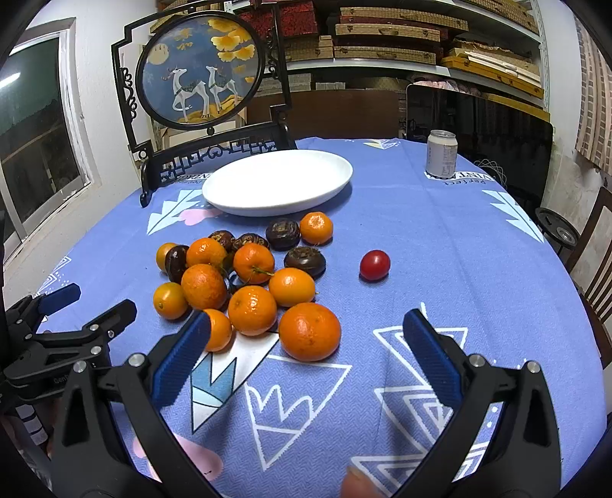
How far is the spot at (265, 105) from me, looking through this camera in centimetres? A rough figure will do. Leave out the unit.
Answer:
111
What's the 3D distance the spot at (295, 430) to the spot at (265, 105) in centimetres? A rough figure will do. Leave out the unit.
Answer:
134
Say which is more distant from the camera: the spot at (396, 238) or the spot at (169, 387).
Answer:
spot at (396, 238)
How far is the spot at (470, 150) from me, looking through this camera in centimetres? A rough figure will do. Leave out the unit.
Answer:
90
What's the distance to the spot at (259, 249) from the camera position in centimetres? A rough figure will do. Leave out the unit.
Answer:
22
